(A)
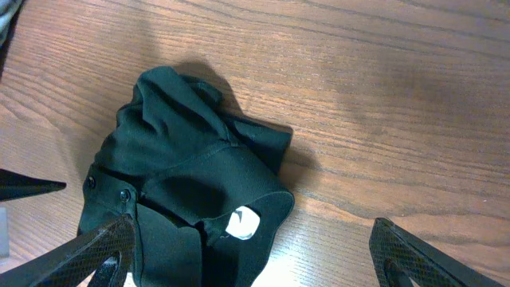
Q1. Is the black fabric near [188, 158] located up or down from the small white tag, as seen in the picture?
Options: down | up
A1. up

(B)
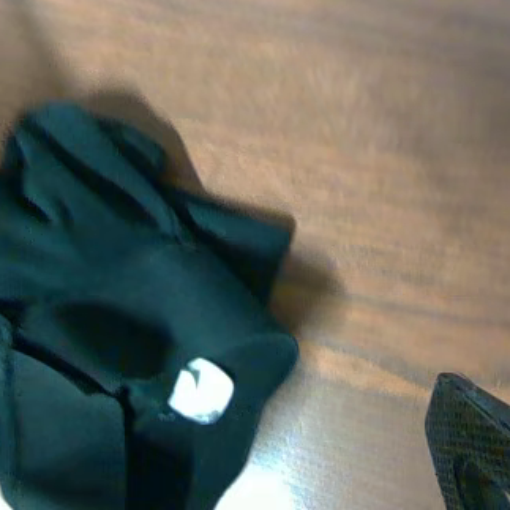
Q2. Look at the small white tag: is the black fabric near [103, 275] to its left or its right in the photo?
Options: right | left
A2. left

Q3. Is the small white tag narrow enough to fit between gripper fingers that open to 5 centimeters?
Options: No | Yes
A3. Yes

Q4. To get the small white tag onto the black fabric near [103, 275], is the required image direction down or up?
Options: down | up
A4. up

